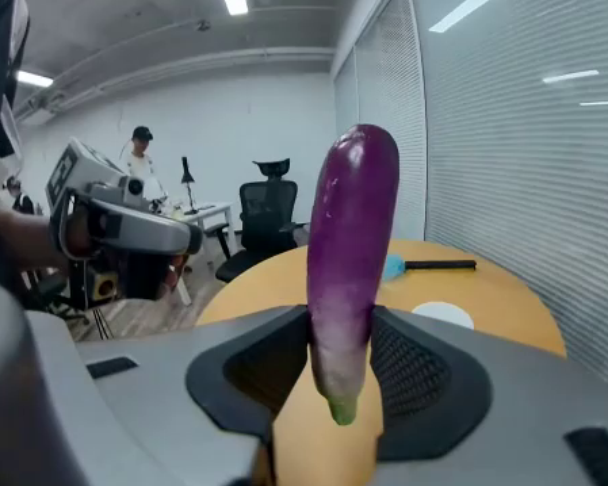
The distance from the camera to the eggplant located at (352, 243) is ten centimetres.
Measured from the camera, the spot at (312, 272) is eleven centimetres away.
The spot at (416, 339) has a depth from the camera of seven centimetres.
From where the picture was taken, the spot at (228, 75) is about two hundred fifty-nine centimetres away.
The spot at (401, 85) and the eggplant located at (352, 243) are one hundred forty-one centimetres apart.
